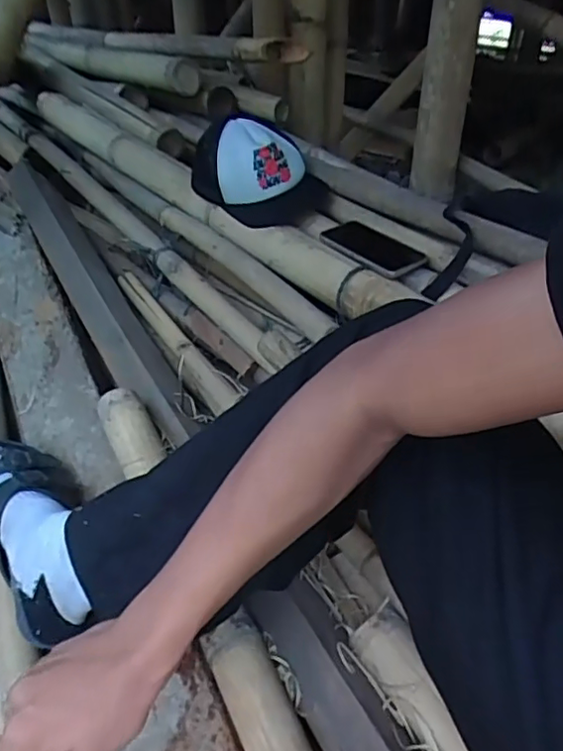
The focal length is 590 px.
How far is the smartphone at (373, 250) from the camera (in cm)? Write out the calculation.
Edge pixels: (330, 228), (415, 270)
True size parallel to the image plane ~ 14.1 cm
Size in pixels = sqrt((415 - 330)**2 + (270 - 228)**2) = 95 px
Distance from the camera = focal length * true size / size in pixels = 590 * 14.1 / 95 = 87.6 cm
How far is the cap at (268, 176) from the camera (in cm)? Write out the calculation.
Edge pixels: (203, 134), (320, 209)
True size parallel to the image plane ~ 24.2 cm
Size in pixels = sqrt((320 - 203)**2 + (209 - 134)**2) = 139 px
Distance from the camera = focal length * true size / size in pixels = 590 * 24.2 / 139 = 102.7 cm
